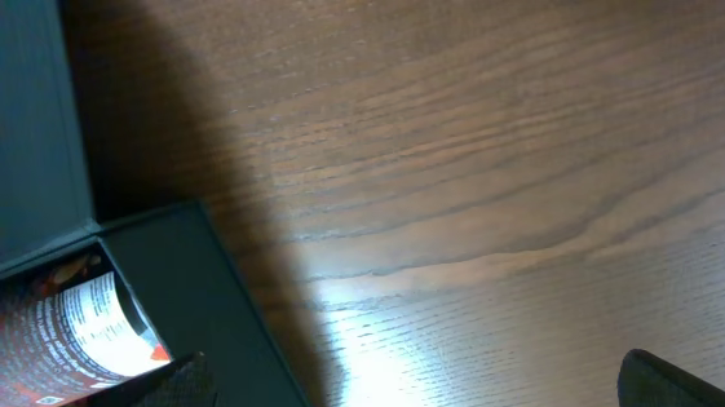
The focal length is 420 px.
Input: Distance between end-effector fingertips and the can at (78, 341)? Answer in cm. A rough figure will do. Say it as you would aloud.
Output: Sixteen centimetres.
